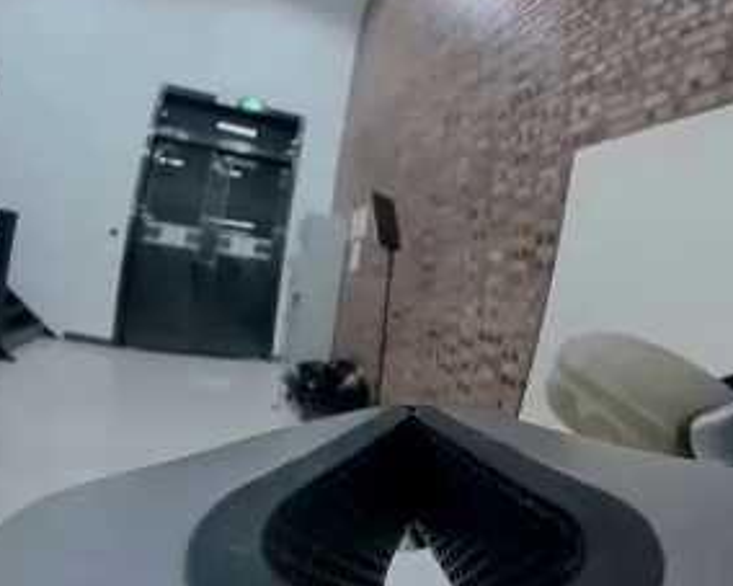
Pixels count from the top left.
Q1. In three-dimensional space, how far apart are pixel (659, 50) and the spot at pixel (628, 391)?
A1. Around 163 centimeters.

Q2. How far back from the lens is the spot at pixel (628, 391)?
A2. Around 18 centimeters.

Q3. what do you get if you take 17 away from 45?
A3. it's 28

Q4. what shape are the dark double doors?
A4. they're tall and rectangular.

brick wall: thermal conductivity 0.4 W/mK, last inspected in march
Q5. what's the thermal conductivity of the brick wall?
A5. the brick wall's thermal conductivity is 0.4 W/mK.

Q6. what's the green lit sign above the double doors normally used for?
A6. it's normally used to show people where the exit is.

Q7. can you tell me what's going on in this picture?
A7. it's a tilted view of a room with white walls, dark double doors, a brick wall with a big white panel, a dark panel on a thin pole, and part of a gripper in the foreground.

